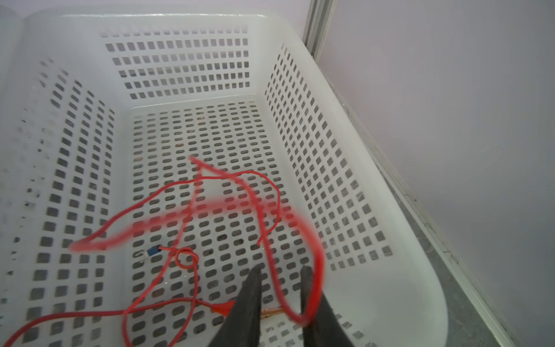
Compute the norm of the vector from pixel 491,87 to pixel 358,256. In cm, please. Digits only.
23.0
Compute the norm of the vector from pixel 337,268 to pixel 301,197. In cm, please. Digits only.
8.0
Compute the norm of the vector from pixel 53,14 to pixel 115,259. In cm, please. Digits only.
22.9
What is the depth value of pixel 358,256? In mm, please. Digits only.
167
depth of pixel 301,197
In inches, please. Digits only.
9.2
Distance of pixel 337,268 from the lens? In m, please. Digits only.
0.190
